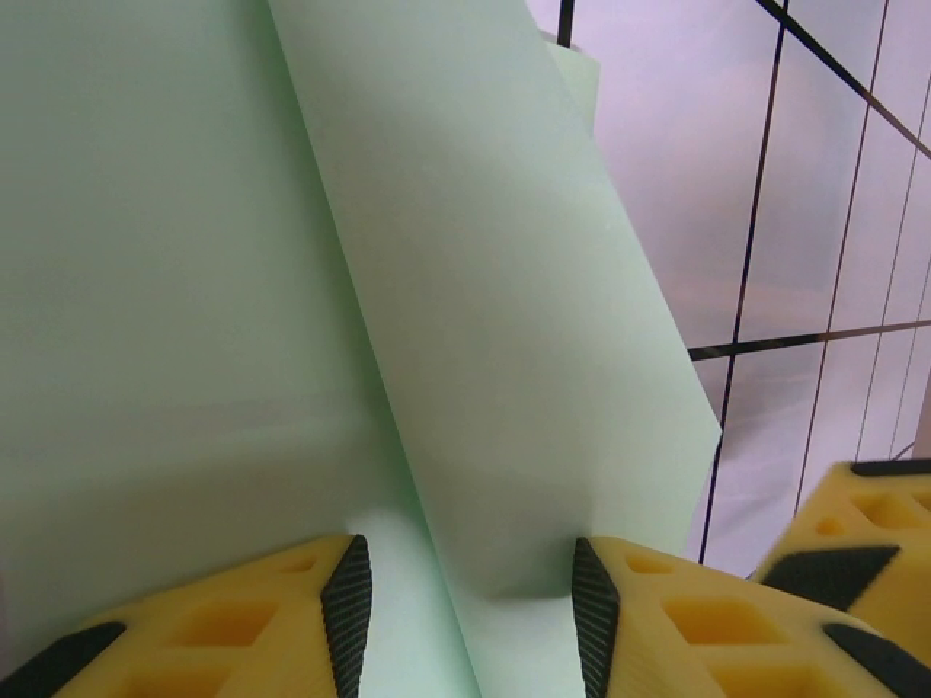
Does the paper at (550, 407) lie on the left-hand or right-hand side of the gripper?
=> For the paper at (550, 407), it's right.
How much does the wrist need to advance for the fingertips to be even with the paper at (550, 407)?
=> 0.6in.
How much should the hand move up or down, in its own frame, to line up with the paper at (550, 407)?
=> Shift 0.8in up.
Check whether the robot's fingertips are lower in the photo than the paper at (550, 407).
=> Yes.
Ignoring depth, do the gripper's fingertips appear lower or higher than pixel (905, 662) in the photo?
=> In the photo, the gripper's fingertips appear higher than pixel (905, 662).
